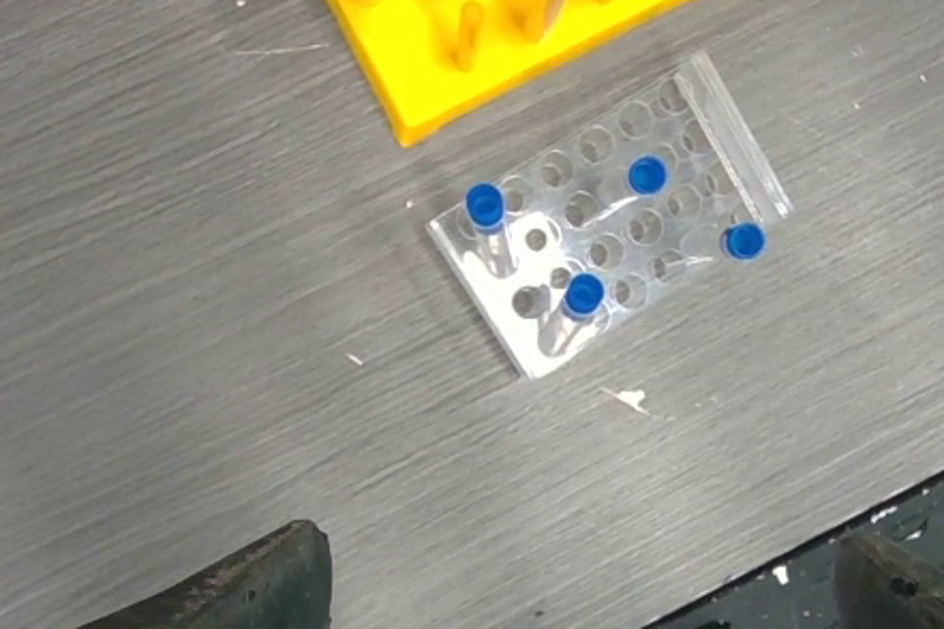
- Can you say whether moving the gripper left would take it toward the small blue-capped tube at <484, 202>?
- yes
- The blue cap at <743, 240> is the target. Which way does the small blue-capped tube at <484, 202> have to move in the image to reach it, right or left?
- right
